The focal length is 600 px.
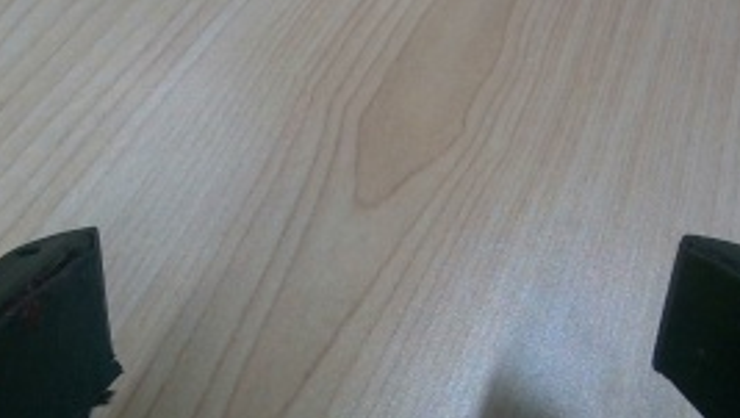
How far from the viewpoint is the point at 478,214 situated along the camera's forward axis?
0.434ft

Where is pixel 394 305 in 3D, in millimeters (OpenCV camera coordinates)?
(5, 19, 117)

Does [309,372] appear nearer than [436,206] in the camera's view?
Yes

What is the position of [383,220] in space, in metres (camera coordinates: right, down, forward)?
(0.003, 0.002, 0.127)

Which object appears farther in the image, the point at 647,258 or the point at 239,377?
the point at 647,258

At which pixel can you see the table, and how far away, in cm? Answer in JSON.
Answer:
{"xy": [322, 73], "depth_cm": 14.6}

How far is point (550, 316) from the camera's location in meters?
0.12

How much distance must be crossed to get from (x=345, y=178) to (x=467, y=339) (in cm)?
4.2

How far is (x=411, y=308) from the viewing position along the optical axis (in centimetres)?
11.8

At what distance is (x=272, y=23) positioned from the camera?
15.3 centimetres

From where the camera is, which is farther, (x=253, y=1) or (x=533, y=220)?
(x=253, y=1)

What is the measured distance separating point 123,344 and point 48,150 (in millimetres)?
47

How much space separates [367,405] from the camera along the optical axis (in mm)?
106

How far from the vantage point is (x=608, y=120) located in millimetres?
154

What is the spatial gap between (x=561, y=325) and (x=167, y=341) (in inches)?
3.00

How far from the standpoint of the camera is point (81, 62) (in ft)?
0.45

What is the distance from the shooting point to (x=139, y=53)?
0.14 meters

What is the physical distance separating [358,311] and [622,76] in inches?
3.91
